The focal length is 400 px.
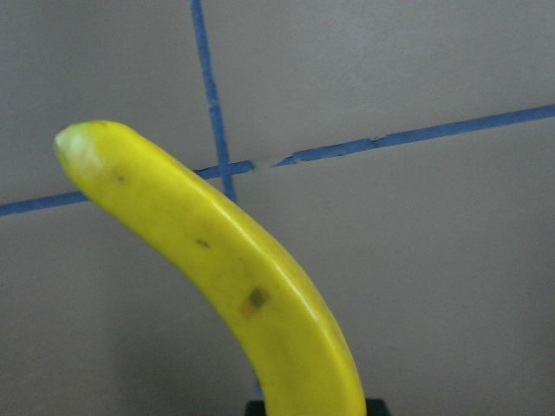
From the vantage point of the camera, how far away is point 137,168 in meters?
0.14

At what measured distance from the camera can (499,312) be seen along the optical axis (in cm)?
31.7

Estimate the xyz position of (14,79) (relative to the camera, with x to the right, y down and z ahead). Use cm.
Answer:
(-24.1, -11.6, 36.3)

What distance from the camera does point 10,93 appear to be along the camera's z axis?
36.2 centimetres

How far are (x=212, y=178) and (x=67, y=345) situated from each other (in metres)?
0.18

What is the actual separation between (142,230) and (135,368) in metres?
0.24

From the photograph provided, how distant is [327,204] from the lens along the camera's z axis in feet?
1.10

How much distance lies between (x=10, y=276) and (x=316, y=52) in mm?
326

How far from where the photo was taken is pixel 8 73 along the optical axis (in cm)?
36.4

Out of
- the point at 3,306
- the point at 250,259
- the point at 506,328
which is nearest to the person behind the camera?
the point at 250,259

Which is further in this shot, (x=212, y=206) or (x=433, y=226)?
(x=433, y=226)

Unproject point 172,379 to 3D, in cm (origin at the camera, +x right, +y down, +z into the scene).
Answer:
(-8.6, 13.9, 32.3)

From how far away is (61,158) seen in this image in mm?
148

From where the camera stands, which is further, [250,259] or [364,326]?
[364,326]

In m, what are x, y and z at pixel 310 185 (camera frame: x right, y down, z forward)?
(0.027, -0.017, 0.337)

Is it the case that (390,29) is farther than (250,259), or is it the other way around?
(390,29)

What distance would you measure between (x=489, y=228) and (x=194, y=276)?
10.86 inches

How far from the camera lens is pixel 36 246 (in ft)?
1.12

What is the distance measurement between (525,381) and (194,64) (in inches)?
14.83

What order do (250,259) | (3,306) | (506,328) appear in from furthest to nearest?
(3,306)
(506,328)
(250,259)

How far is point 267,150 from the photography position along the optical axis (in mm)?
342

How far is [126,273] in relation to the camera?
1.102ft

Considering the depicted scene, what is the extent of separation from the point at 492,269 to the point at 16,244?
1.308ft
